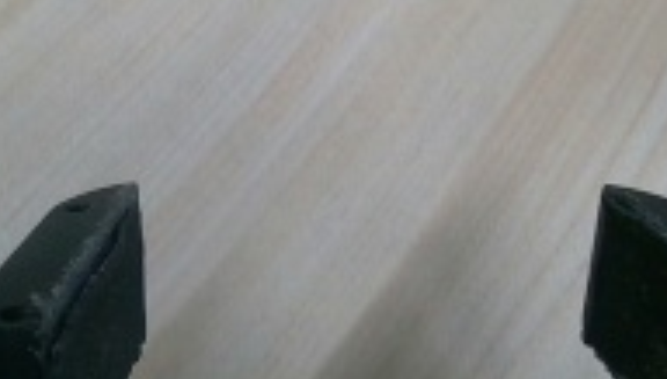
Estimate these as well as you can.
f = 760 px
> I'd like the distance from the camera to the spot at (526, 92). I need it in centimeters. Round it.
15
> Q: distance between the spot at (26, 276) and the spot at (92, 39), in centimeters? Round it.
8
> Estimate the distance that separates the spot at (526, 92) and the spot at (286, 8). I need it in centimeters. Round it.
5
> Do you think the spot at (286, 8) or the spot at (26, 276) is closer to the camera?
spot at (26, 276)
> Estimate the camera's range to the spot at (92, 39). I need it in centimeters. Round it.
14
> is the camera less than 8 cm away from the spot at (536, 199)
No.
> Of the spot at (8, 293) and the spot at (328, 224), is the latter farther from the camera?
Yes.
> Roughly how far is the spot at (328, 224) from the spot at (536, 199) in the actual scene, in centimeters? Round it.
4
